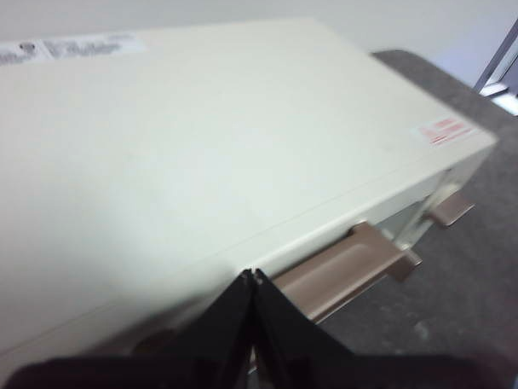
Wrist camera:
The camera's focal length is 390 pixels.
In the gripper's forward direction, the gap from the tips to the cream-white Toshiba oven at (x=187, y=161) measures 0.10 m.
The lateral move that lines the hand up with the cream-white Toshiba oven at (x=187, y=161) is 0.04 m left.
